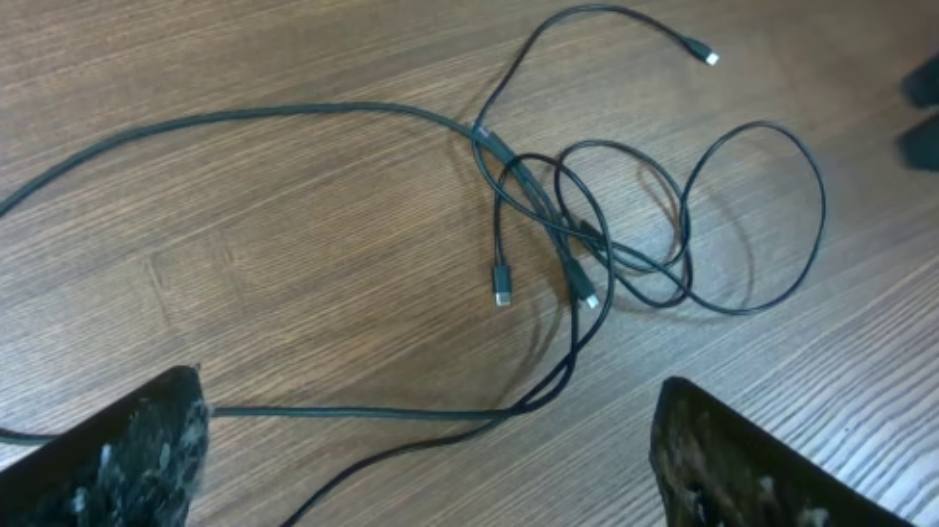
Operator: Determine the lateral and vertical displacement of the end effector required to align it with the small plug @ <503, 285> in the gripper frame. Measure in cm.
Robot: 3.8 centimetres to the right / 14.2 centimetres down.
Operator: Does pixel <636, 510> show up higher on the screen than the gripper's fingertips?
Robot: No.
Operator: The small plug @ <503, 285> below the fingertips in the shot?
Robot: No.
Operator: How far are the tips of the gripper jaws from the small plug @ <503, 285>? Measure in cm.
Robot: Around 27.4 centimetres.
